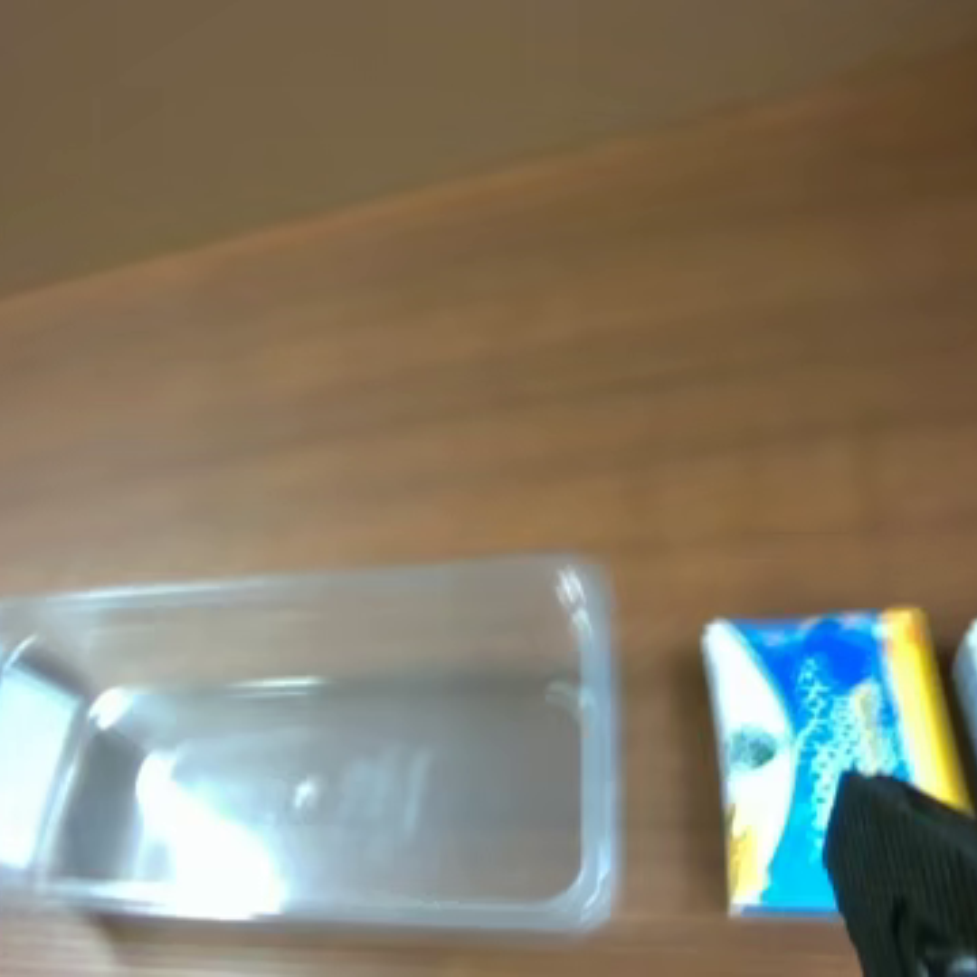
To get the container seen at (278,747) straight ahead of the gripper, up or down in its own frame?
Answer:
Move down.
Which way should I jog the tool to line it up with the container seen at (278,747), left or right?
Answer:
I'm going with left.
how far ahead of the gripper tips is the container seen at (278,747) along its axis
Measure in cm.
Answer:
Around 27.9cm forward.
